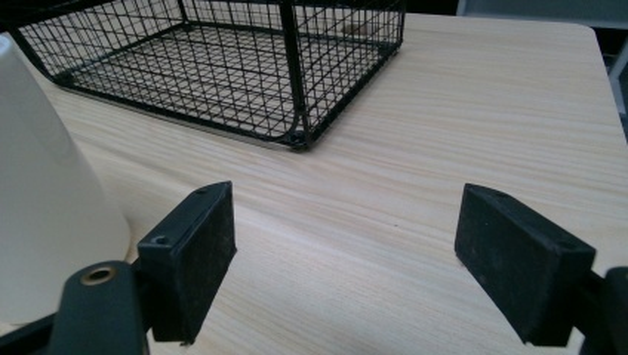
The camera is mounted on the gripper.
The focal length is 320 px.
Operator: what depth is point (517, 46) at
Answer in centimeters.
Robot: The depth is 33.6 cm.
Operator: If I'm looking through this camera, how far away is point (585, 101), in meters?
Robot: Point (585, 101) sits about 0.251 m away.
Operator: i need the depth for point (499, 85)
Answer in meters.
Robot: Close to 0.279 m.
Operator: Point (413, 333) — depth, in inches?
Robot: Its depth is about 5.2 in.
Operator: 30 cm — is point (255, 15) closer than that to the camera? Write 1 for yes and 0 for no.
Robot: 0
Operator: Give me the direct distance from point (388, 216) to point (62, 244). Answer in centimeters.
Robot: Straight line: 15.2 cm.
